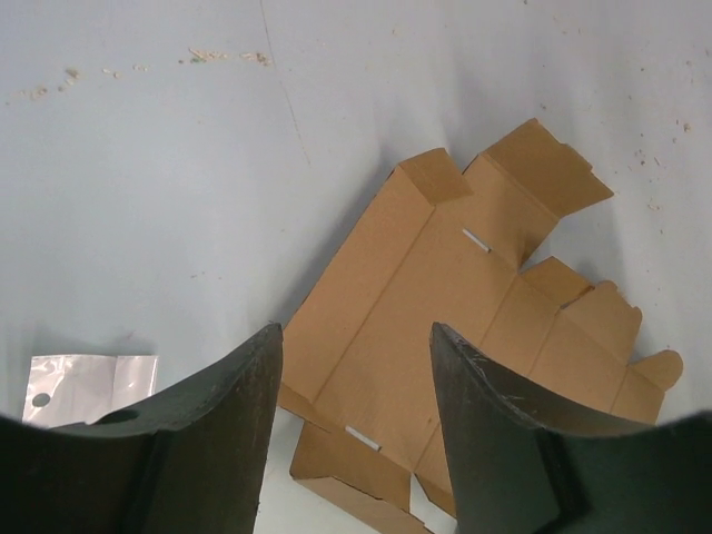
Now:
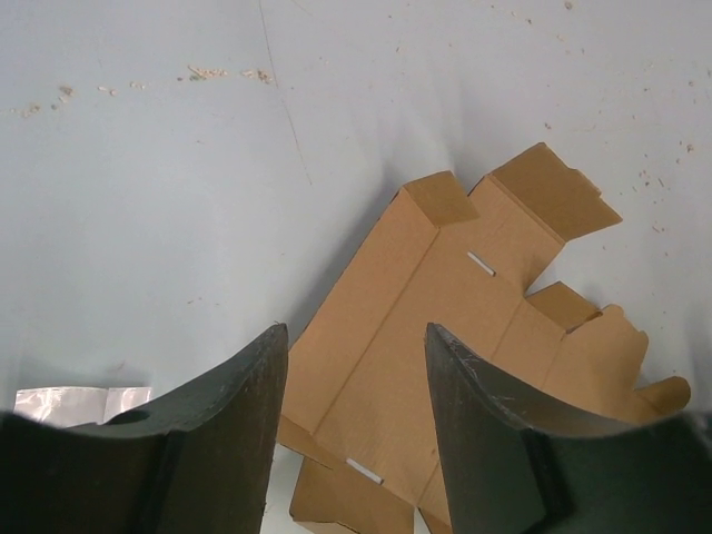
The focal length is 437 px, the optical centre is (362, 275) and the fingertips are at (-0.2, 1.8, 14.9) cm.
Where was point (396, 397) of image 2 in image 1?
[393, 368]
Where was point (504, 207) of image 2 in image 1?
[498, 184]
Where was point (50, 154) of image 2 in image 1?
[58, 134]
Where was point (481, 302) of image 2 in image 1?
[476, 277]
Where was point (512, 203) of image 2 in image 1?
[505, 180]
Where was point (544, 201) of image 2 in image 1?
[537, 178]
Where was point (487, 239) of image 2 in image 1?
[482, 216]
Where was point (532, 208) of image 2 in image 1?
[525, 185]
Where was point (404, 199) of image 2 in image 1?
[399, 177]
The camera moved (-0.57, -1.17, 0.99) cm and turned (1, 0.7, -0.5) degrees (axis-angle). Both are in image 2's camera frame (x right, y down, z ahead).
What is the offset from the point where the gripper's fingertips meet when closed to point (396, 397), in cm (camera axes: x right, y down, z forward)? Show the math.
Match in image 1: (393, 368)
Lens distortion: small
With the camera's turn undone = (393, 368) rotated by (-1, -0.7, 0.5) degrees = (387, 376)
Shift in y = 376 - 397 = -21 px
Pixels from centre = 376 - 275 = 101 px
Depth = (focal length × move down - pixels from centre × move ahead) / shift = (437 × (-1.17) - 101 × 0.99) / (-21) = (-511.29 - 99.99) / (-21) = -611.28 / (-21) = 29.1 cm
Right of the camera = (x - centre x) × depth / focal length = (396 - 362) × 29.1 / 437 = 2.3 cm
Down from the camera = (y - centre y) × depth / focal length = (397 - 275) × 29.1 / 437 = 8.1 cm
From the fingertips = (right, down, depth) - fingertips = (2.3, 8.1, 29.1) - (-0.2, 1.8, 14.9) = (2.5, 6.3, 14.2) cm
Between the fingers? no
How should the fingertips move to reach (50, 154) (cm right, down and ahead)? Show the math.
Match in image 1: (58, 134)
Lens distortion: small
With the camera's turn undone = (58, 134) rotated by (-1, -0.7, 0.5) degrees = (53, 139)
Shift in y = 139 - 154 = -15 px
Pixels from centre = 139 - 275 = -136 px
Depth = (focal length × move down - pixels from centre × move ahead) / shift = (437 × (-1.17) - (-136) × 0.99) / (-15) = (-511.29 - (-134.64)) / (-15) = -376.65 / (-15) = 25.1 cm
Right of the camera ≈ -18.2 cm
Down from the camera ≈ -7.1 cm
From the fingertips = (right, down, depth) - fingertips = (-18.2, -7.1, 25.1) - (-0.2, 1.8, 14.9) = (-18.0, -8.9, 10.2) cm
Between the fingers? no
